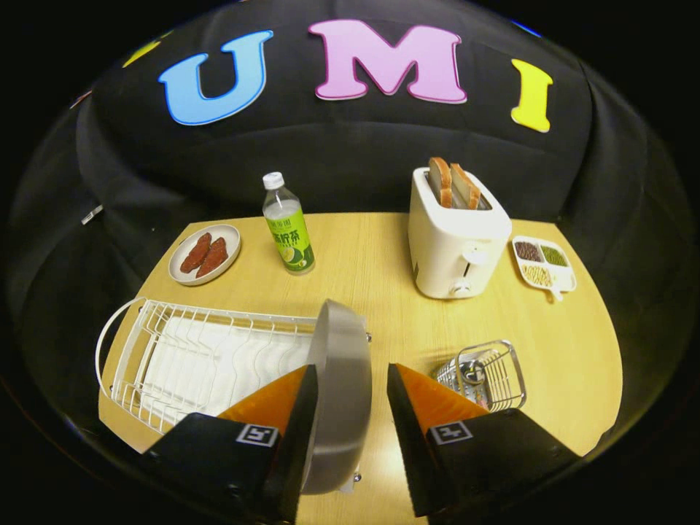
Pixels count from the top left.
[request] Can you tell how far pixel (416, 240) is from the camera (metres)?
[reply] 0.388
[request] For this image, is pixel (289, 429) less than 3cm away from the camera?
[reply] No.
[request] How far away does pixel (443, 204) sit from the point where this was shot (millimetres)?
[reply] 314
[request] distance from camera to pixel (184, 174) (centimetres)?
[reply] 53.8
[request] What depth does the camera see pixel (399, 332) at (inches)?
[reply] 13.3
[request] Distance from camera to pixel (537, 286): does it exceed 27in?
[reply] No.
